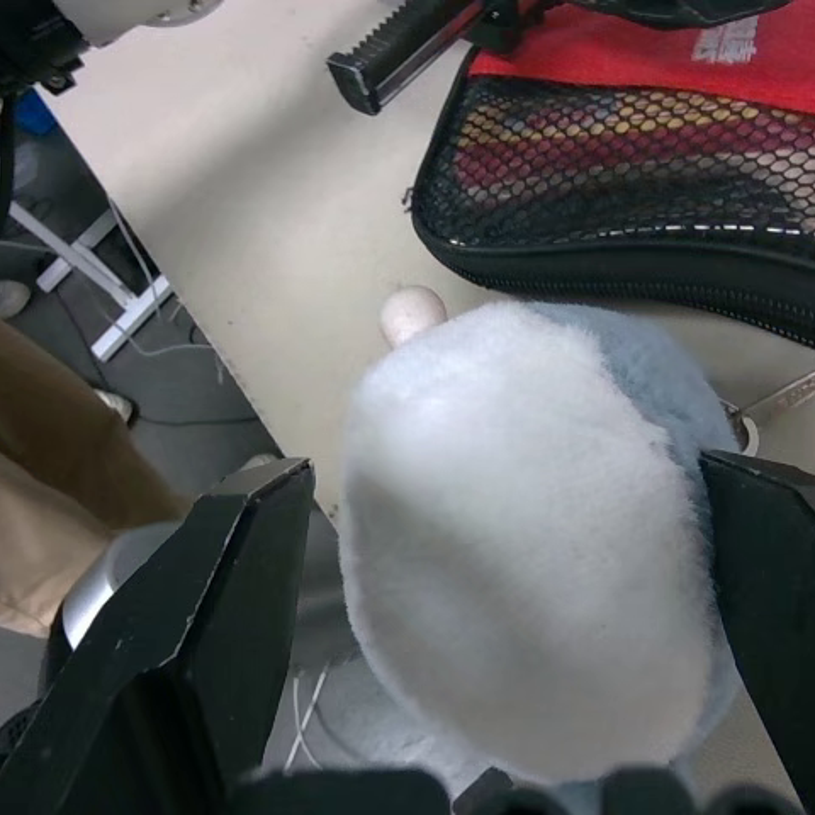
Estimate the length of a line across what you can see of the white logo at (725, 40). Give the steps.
Physical size ≈ 1.5 cm
Edge pixels: (696, 40), (754, 40)
Apparent size = 754 − 696 = 58 px
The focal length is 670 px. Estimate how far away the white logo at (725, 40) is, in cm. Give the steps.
Depth = focal length × physical size / apparent size = 670 × 1.5 / 58 = 17.3 cm
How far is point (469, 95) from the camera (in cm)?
20.9
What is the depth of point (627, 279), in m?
0.168
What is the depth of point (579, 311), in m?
0.112
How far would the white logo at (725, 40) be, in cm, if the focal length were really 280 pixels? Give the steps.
Depth = focal length × physical size / apparent size = 280 × 1.5 / 58 = 7.2 cm
